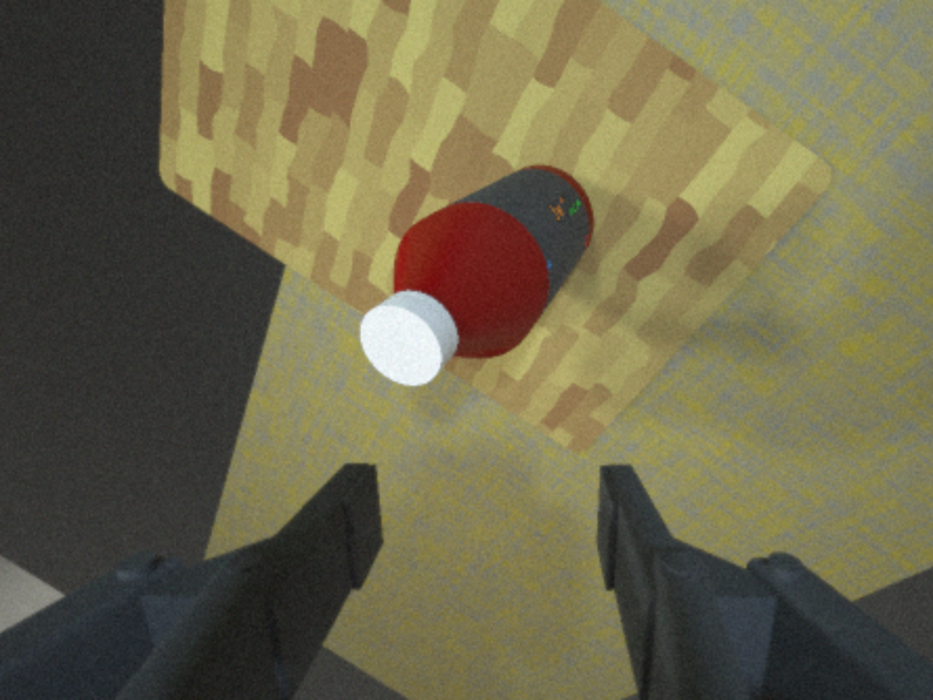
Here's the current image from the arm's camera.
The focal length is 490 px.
With the gripper as reference, the bottle sits to the left.
Seen from the wrist camera, the point at column 896, row 348 is offset from the fingertips by 22.0 cm right.
The distance separating the point at column 493, row 468 from the fingertips is 32.7 cm.
Along where the gripper points, the separation between its tips and the bottle is 8.5 cm.
The point at column 896, row 348 lies ahead of the gripper tips, along the gripper axis, by 17.8 cm.
